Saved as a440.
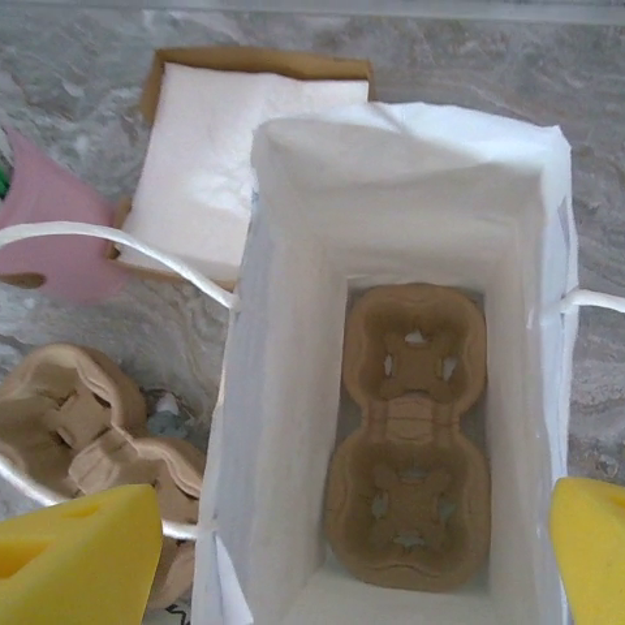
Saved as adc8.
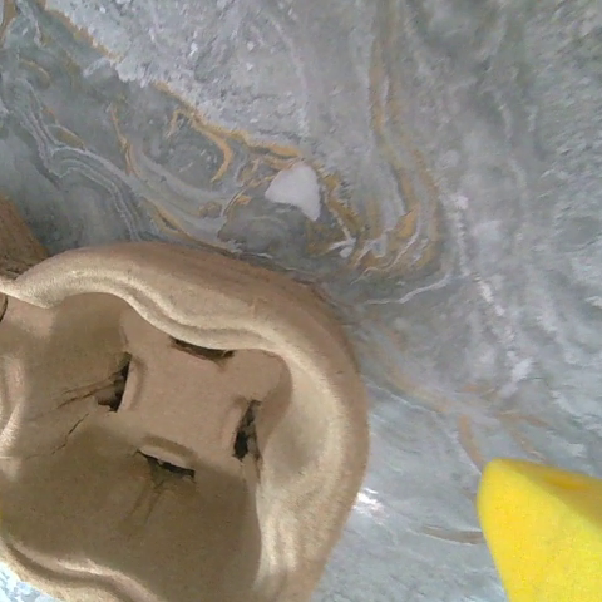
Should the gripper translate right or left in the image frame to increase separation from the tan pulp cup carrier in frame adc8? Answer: Right
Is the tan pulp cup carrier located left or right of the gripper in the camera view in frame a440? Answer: Right
